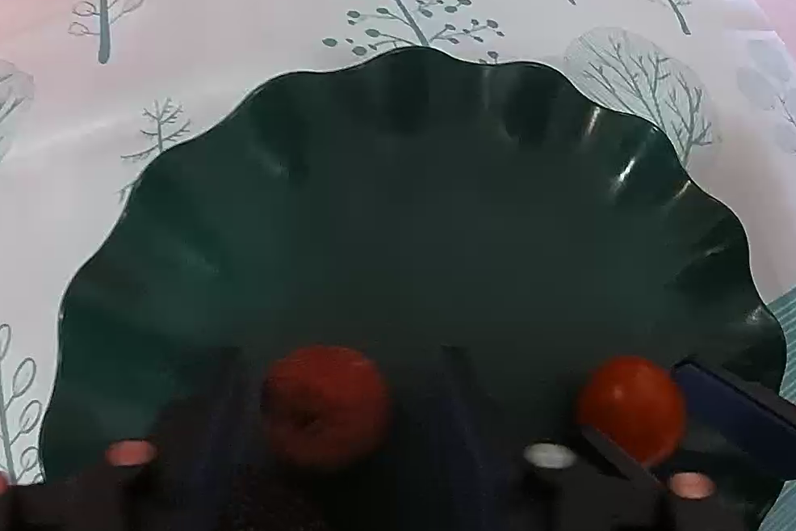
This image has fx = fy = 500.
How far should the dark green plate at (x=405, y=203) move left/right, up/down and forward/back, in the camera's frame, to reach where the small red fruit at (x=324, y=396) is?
25 mm to the left, then 49 mm down, then 44 mm back.

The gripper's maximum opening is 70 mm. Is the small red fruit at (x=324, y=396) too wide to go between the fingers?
No.

